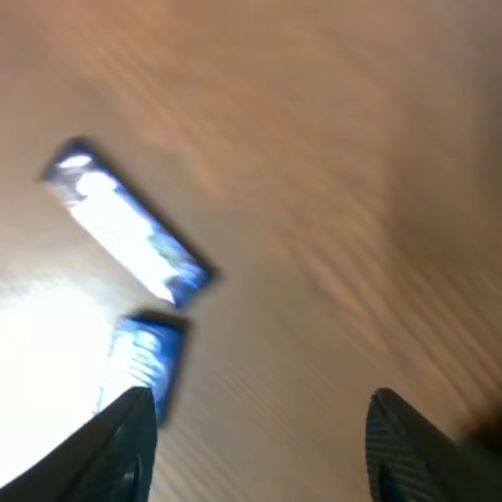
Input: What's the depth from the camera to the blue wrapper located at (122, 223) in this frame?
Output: 0.317 metres
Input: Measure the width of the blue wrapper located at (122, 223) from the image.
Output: 0.041 metres
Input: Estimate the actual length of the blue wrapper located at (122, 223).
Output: 0.140 metres
